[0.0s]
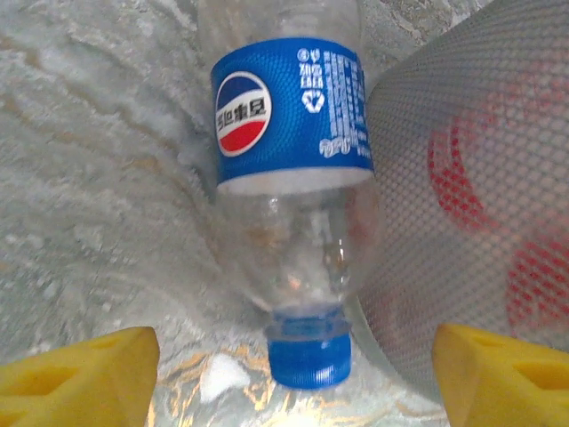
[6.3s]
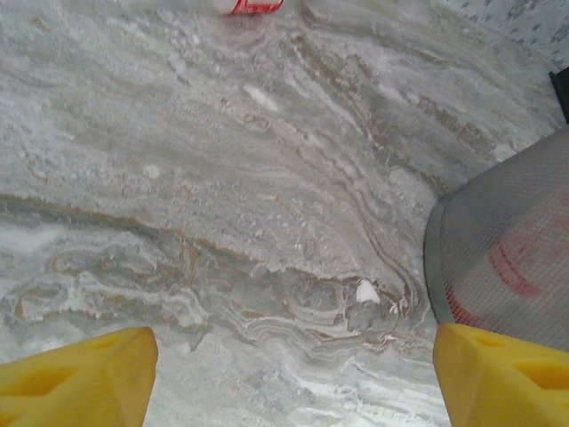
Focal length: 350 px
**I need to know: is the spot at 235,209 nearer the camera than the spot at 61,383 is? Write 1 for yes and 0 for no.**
0

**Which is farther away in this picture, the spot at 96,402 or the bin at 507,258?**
the bin at 507,258

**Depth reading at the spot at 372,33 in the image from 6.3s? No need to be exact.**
15 in

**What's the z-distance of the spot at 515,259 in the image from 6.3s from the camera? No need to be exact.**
9 in

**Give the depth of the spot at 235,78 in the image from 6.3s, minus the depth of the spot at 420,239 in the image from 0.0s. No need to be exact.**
6 in

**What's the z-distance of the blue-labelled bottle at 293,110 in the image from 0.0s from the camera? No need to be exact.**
4 in

